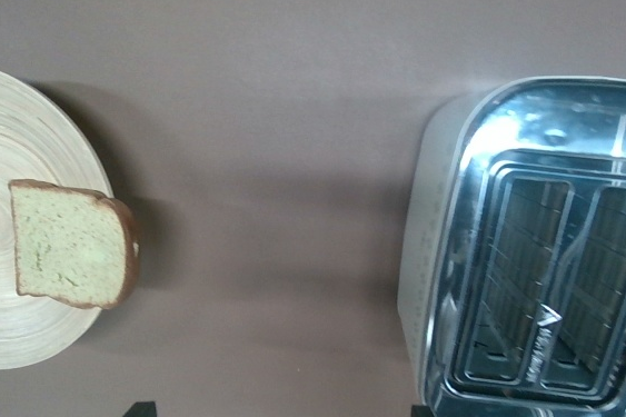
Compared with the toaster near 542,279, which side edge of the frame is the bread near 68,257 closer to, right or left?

left

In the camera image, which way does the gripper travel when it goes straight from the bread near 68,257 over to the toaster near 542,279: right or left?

right

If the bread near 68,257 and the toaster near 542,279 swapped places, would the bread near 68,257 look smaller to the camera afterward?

no

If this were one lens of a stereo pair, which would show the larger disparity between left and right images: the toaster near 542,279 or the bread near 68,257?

the toaster

